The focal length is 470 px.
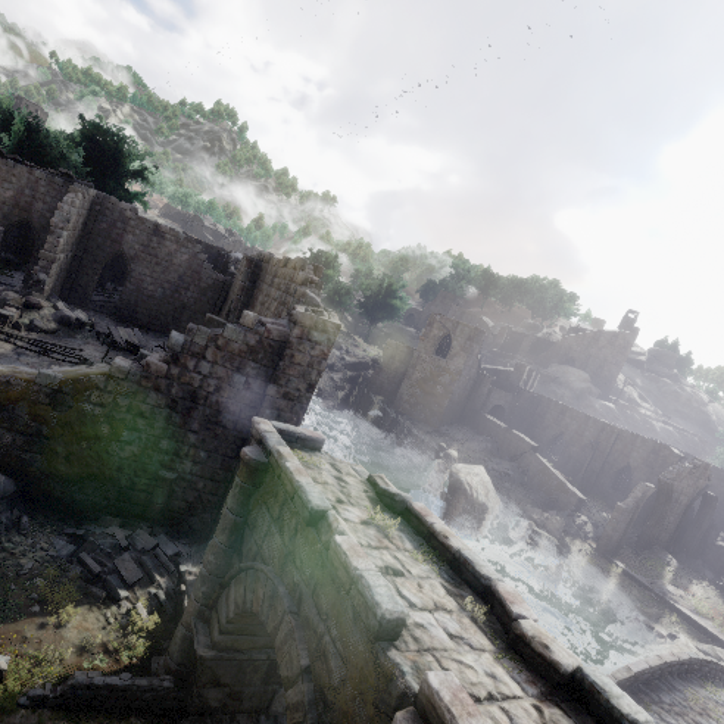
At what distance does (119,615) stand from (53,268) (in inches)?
783

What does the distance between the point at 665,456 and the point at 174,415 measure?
1730 inches

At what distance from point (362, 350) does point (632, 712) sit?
233 ft

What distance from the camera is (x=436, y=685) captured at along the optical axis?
4.05m

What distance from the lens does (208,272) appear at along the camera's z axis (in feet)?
100

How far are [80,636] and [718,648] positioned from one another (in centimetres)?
3159

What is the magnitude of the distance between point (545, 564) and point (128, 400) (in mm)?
28369

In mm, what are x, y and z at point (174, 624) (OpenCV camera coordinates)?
(-4452, 6221, 10739)

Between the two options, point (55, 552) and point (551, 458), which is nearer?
point (55, 552)

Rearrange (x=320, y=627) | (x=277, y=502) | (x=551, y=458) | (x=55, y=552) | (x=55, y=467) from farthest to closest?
(x=551, y=458)
(x=55, y=467)
(x=55, y=552)
(x=277, y=502)
(x=320, y=627)

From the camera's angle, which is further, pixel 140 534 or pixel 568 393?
pixel 568 393

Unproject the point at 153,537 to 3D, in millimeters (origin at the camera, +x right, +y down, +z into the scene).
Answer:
(-5660, 4777, 12306)

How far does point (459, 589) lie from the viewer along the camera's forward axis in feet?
21.8

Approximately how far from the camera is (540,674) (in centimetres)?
543

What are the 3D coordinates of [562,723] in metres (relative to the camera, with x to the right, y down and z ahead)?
(1.99, 3.62, 4.80)

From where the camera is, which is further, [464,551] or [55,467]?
[55,467]

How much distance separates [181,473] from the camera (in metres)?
13.1

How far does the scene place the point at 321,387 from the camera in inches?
2053

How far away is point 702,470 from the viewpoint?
120 ft

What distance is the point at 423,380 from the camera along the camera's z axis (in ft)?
169

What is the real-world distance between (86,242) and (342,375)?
3423 centimetres

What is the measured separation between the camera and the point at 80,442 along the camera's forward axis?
469 inches

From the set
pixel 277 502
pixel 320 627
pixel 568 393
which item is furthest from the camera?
pixel 568 393
